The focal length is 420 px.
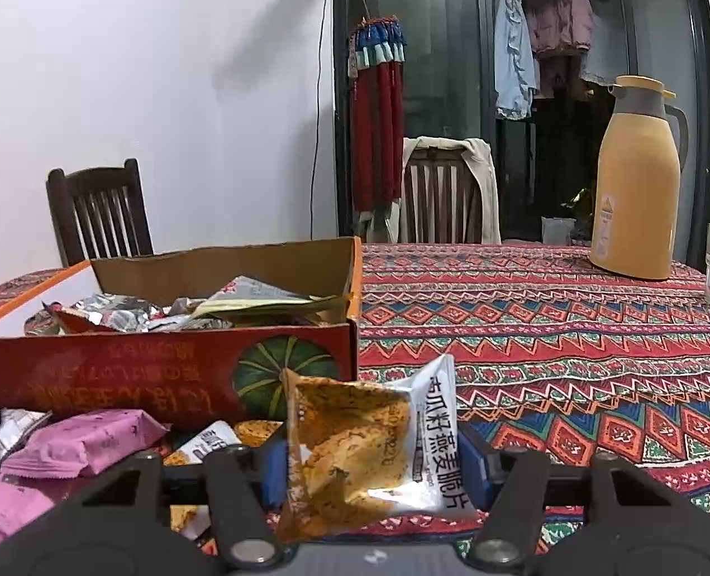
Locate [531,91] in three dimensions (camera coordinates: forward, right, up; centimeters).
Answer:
(230.7, 111.0, 130.4)

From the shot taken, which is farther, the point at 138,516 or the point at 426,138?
the point at 426,138

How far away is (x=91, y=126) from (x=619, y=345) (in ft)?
4.311

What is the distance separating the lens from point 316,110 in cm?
184.9

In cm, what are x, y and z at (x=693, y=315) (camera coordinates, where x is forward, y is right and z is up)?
(37.7, 40.5, -2.1)

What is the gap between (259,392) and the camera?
0.725ft

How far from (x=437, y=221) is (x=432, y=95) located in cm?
76.0

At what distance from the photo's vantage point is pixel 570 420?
22.7 centimetres

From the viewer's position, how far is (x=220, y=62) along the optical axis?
5.724 ft

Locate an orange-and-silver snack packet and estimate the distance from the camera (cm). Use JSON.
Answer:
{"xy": [365, 448], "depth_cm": 11.4}

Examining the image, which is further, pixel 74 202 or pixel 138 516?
pixel 74 202

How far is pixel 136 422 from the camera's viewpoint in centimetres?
20.2

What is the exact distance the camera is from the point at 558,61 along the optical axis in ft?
8.437

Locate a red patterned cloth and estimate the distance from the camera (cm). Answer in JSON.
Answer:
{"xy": [572, 342], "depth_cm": 32.8}

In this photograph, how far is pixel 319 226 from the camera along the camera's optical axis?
2.007 metres

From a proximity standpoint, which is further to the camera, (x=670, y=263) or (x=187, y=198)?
(x=187, y=198)

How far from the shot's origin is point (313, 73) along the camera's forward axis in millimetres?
1793

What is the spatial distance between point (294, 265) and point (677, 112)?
2.099ft

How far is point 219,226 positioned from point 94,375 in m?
1.852
